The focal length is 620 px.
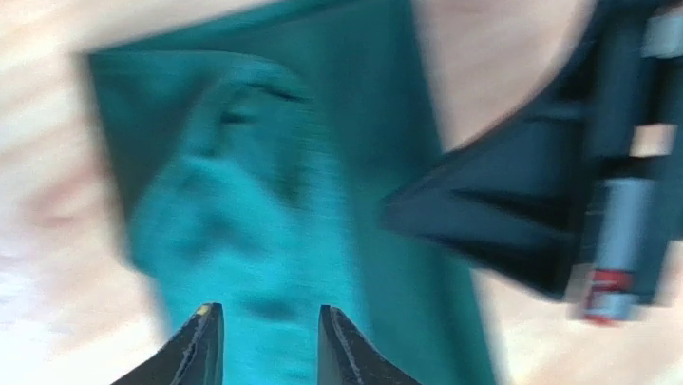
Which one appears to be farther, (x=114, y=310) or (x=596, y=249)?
(x=114, y=310)

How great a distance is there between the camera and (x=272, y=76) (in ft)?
0.90

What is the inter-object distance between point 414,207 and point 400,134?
0.07 metres

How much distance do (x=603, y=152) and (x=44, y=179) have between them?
0.20 meters

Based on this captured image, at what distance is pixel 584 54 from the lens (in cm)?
18.6

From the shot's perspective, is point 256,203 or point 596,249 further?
point 256,203

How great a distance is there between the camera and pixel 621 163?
18.7cm

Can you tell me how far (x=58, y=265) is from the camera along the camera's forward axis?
0.25 m

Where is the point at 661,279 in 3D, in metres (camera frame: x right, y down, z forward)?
(0.090, 0.025, 0.183)

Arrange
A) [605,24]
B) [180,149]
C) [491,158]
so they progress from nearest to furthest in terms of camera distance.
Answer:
[605,24], [491,158], [180,149]

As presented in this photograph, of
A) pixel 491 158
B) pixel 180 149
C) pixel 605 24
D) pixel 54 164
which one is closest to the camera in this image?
pixel 605 24

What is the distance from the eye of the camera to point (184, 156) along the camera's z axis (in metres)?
0.26

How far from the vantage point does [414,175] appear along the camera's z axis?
0.31 meters

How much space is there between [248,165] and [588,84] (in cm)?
14.2

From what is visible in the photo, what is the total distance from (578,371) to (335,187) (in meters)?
0.19

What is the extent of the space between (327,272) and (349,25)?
0.11 m

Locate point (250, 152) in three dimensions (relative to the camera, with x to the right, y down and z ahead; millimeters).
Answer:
(-41, -17, 274)

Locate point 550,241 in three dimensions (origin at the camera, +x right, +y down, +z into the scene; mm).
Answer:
(70, 17, 217)

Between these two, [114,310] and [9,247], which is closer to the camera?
[9,247]

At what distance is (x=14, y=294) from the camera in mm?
241

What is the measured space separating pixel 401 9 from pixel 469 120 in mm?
65

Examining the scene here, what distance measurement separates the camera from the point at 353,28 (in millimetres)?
288

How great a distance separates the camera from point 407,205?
0.809 ft
